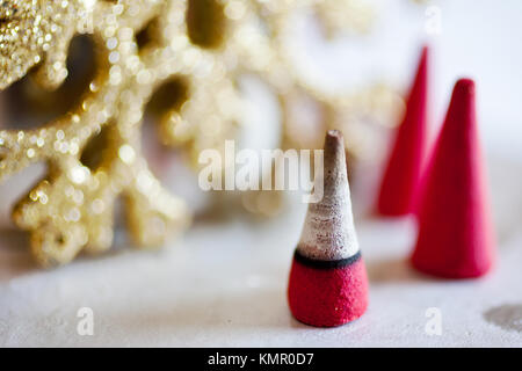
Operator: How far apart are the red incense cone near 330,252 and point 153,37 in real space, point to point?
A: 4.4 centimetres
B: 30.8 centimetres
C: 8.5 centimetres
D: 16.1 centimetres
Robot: A
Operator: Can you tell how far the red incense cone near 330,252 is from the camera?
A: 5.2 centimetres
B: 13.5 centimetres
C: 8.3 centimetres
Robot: B
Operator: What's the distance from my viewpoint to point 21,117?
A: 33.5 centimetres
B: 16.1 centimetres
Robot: B
